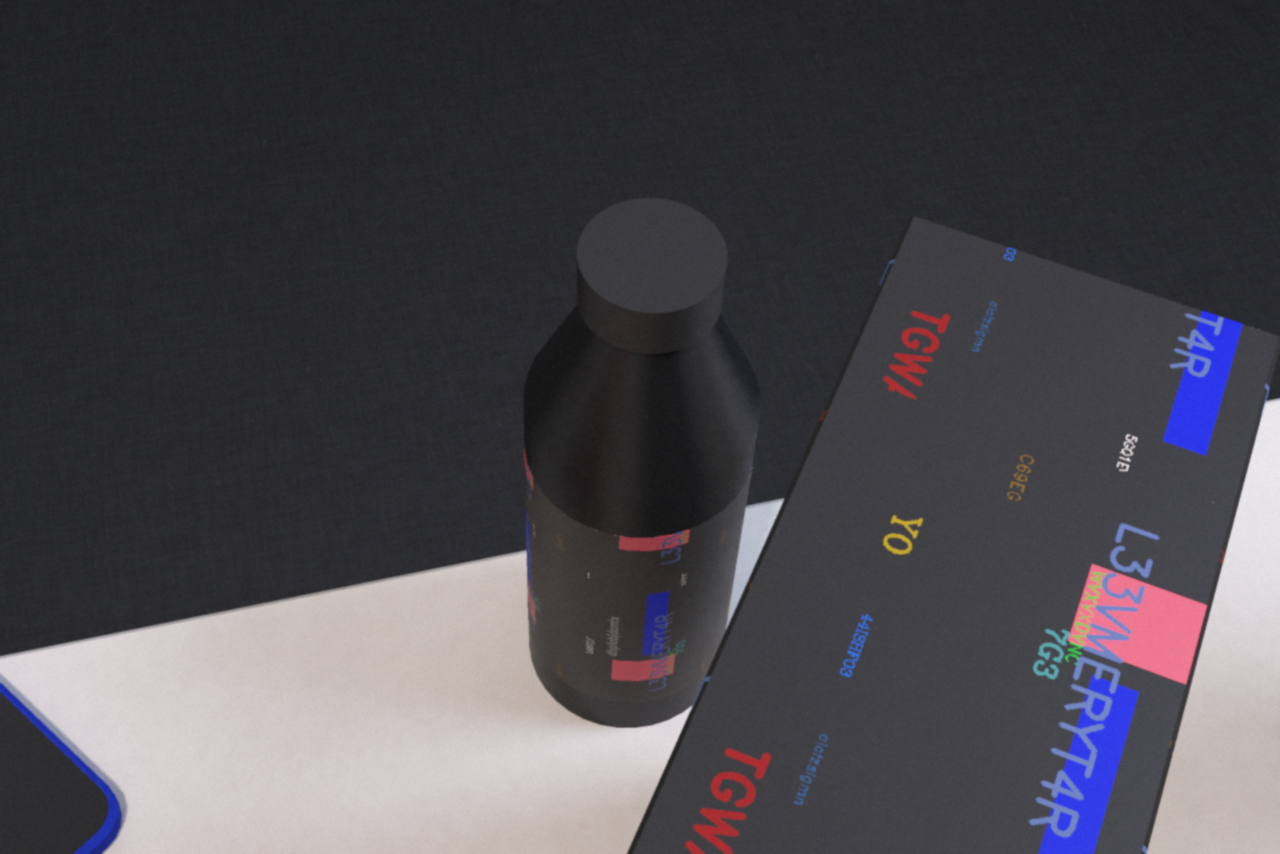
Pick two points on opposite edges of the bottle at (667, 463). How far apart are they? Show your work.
Real span ≈ 5.0 cm
Edge pixels: (524, 463), (752, 463)
Span in pixels = 752 − 524 = 228 px
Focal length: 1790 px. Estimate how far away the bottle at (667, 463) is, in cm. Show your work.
Depth = focal length × real span ÷ span in pixels = 1790 × 5.0 ÷ 228 = 39.3 cm
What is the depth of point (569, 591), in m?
0.422
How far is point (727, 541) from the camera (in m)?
0.414
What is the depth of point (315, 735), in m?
0.467
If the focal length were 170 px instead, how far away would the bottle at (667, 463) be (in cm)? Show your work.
Depth = focal length × real span ÷ span in pixels = 170 × 5.0 ÷ 228 = 3.7 cm
